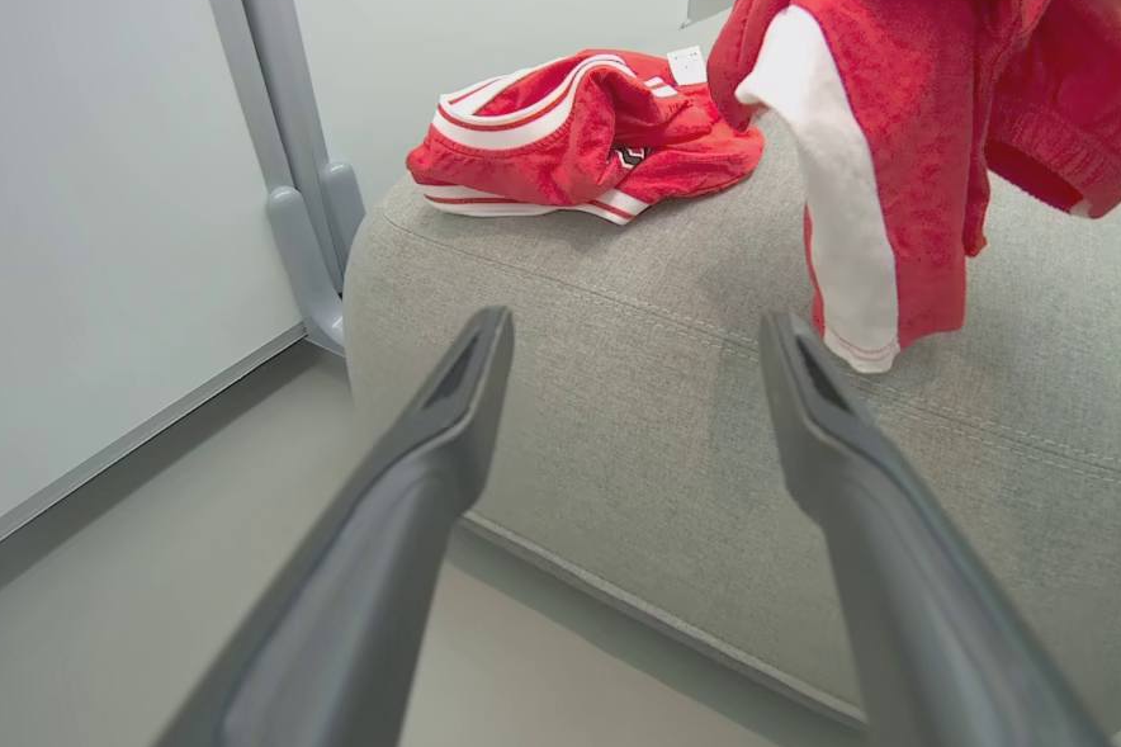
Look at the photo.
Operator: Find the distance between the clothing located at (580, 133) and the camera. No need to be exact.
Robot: 32cm.
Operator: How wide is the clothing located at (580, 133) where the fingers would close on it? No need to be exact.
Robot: 8cm.
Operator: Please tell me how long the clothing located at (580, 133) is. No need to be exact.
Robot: 21cm.
